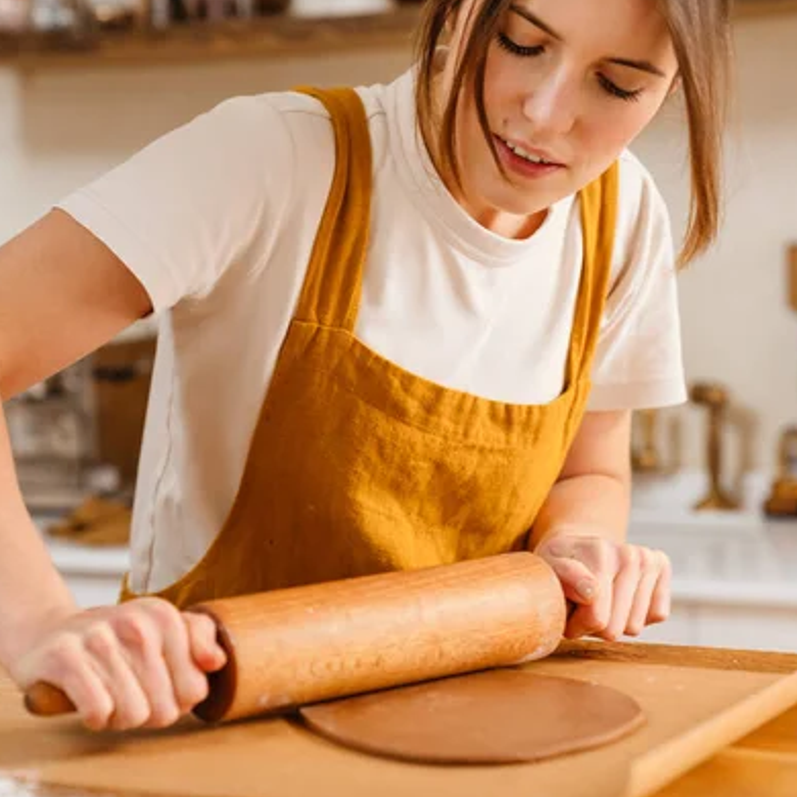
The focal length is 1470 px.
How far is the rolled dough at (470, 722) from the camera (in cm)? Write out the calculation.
Opposite edges: (297, 716), (645, 716)
True span: about 19.6 cm
Span in the image = 645 - 297 = 348 px
Depth = focal length * true span / span in the image = 1470 * 19.6 / 348 = 82.8 cm
